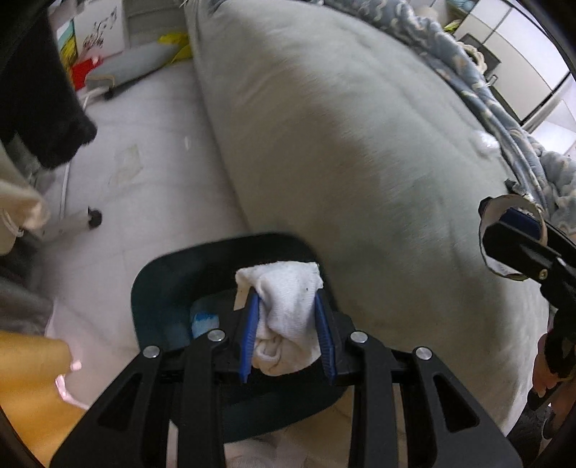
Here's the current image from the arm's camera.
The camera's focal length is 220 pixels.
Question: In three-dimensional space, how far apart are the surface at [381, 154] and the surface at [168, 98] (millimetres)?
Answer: 861 mm

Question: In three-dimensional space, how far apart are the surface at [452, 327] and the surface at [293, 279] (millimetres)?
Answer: 129 mm

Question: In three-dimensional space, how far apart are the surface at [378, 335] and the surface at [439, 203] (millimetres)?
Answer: 126 mm

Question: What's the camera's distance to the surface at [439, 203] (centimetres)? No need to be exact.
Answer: 14 cm

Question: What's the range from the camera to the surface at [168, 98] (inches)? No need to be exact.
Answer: 25 in

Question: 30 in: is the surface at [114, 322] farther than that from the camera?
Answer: nope

